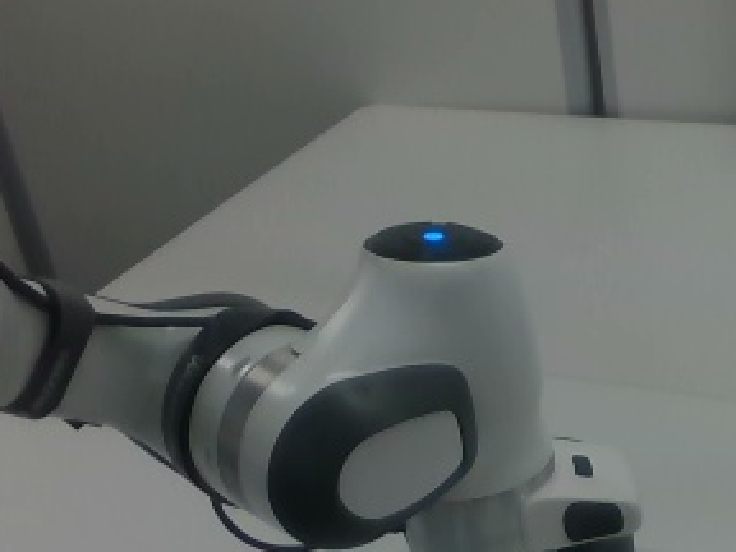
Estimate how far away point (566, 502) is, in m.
0.82
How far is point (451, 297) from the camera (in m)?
0.74
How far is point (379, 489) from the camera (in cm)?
72.9
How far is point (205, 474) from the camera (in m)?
0.76
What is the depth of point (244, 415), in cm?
72.4
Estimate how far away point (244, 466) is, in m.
0.72
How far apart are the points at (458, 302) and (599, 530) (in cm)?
15.6
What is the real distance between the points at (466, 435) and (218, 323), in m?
0.14
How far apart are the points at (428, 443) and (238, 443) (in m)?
0.09
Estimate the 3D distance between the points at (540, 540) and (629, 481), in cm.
5.9
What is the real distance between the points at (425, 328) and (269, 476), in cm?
10.3
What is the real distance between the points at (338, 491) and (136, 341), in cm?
13.8
